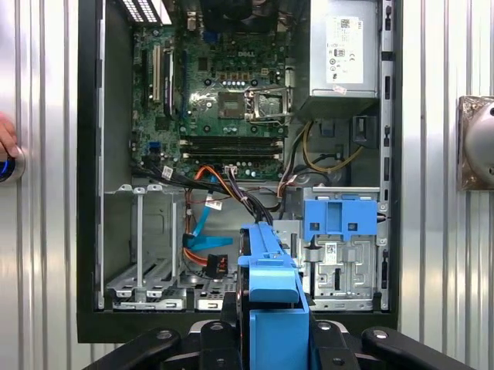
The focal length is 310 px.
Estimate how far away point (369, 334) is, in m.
0.110
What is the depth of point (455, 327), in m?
0.523
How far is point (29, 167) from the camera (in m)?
0.505
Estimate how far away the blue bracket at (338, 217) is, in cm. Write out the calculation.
Actual span ~ 8.1 cm
Edges: (304, 218), (375, 217)
Span in the image = sqrt((375 - 304)**2 + (218 - 217)**2) = 71 px
Distance from the camera = focal length * actual span / span in the image = 310 * 8.1 / 71 = 35.4 cm
